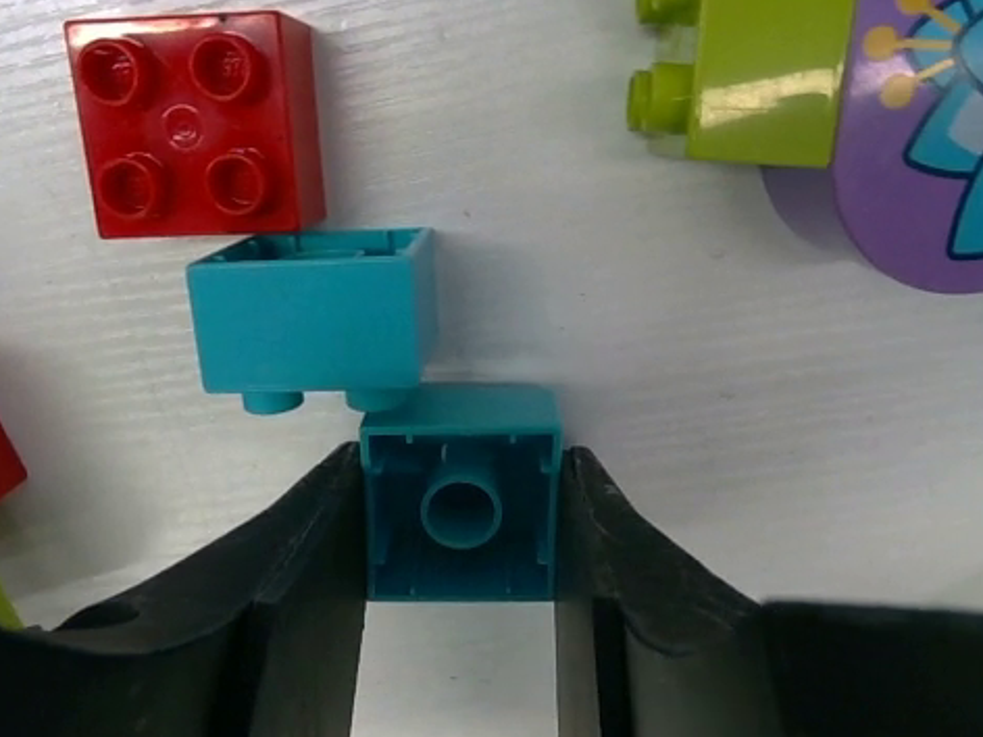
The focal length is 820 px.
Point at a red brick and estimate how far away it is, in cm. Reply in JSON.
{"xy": [194, 119], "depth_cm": 11.6}
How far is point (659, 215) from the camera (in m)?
0.137
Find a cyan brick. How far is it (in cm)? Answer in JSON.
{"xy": [459, 523], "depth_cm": 13.5}
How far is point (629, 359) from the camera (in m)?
0.145
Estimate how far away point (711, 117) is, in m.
0.103
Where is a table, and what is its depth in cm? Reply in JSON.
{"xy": [702, 404], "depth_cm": 14.7}
